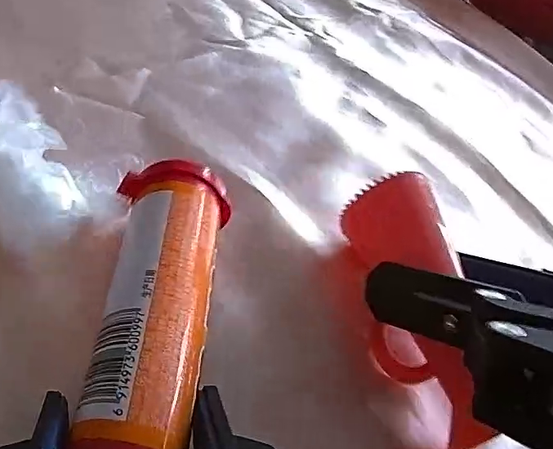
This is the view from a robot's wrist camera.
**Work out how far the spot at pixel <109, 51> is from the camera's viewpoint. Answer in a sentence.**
Measured from the camera, the spot at pixel <109, 51> is 23.6 cm away.

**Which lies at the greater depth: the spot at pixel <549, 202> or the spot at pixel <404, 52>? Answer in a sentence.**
Of the pair the spot at pixel <549, 202> and the spot at pixel <404, 52>, the one farther out is the spot at pixel <404, 52>.

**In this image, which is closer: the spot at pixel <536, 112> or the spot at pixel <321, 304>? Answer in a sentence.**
Between the spot at pixel <536, 112> and the spot at pixel <321, 304>, the lens is nearest to the spot at pixel <321, 304>.

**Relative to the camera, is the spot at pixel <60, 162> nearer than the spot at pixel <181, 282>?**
No

